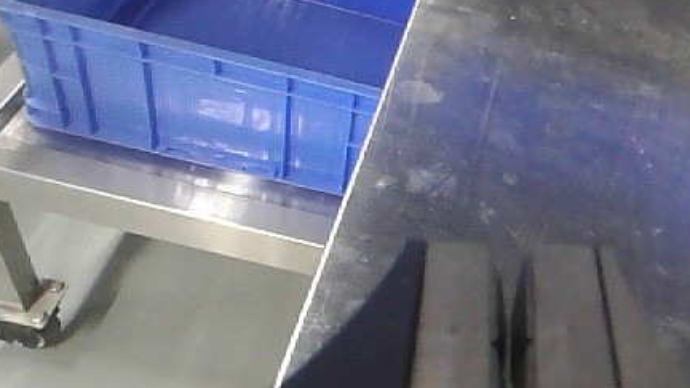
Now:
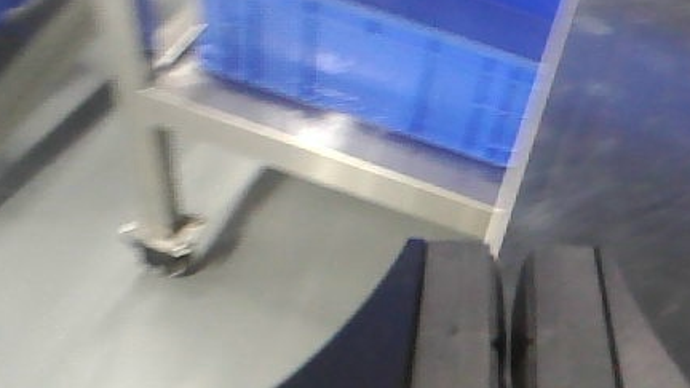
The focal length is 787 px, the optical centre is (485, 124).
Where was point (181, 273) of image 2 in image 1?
[46, 345]
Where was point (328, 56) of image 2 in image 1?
[172, 102]
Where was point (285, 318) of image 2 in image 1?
[168, 383]
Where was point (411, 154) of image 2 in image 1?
[282, 202]
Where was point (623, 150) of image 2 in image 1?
hidden
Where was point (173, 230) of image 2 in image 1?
[31, 301]
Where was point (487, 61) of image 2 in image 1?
[354, 98]
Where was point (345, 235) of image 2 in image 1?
[234, 280]
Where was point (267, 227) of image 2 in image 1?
[144, 281]
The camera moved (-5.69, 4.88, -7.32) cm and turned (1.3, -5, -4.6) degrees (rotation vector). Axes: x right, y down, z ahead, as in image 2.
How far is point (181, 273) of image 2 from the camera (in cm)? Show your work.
Match in image 1: (46, 345)
Lens distortion: small
Without the rotation = (46, 345) rotated by (-1.3, 5, 4.6) degrees = (114, 322)
Shift in x = 114 − 181 = -67 px
Pixels from centre = 114 − 485 = -371 px
Depth = (focal length × move right − pixels from centre × move ahead) / shift = (787 × (-5.69) − (-371) × (-7.32)) / (-67) = (-4478.03 − 2715.72) / (-67) = -7193.75 / (-67) = 107.4 cm
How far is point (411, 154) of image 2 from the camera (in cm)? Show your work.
Match in image 1: (282, 202)
Lens distortion: small
Without the rotation = (282, 202) rotated by (-1.3, 5, 4.6) degrees = (347, 205)
Shift in x = 347 − 411 = -64 px
Pixels from centre = 347 − 485 = -138 px
Depth = (focal length × move right − pixels from centre × move ahead) / shift = (787 × (-5.69) − (-138) × (-7.32)) / (-64) = (-4478.03 − 1010.16) / (-64) = -5488.19 / (-64) = 85.8 cm
